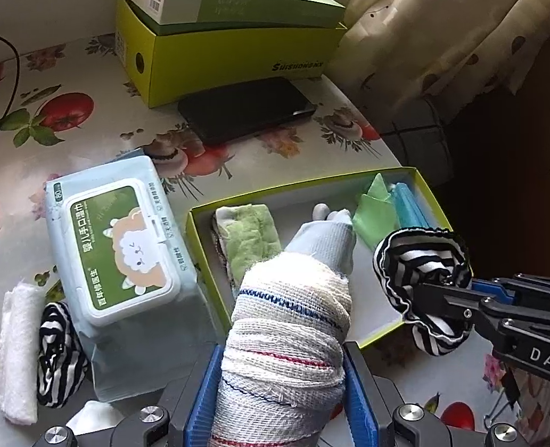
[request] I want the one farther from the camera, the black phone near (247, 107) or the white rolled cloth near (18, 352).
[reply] black phone
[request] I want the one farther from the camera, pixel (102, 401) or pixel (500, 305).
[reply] pixel (102, 401)
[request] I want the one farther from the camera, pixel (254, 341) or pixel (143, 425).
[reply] pixel (254, 341)
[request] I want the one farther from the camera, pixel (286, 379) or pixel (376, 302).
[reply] pixel (376, 302)
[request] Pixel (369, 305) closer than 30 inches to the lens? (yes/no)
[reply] yes
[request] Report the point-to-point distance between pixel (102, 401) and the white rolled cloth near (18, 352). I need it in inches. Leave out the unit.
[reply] 2.8
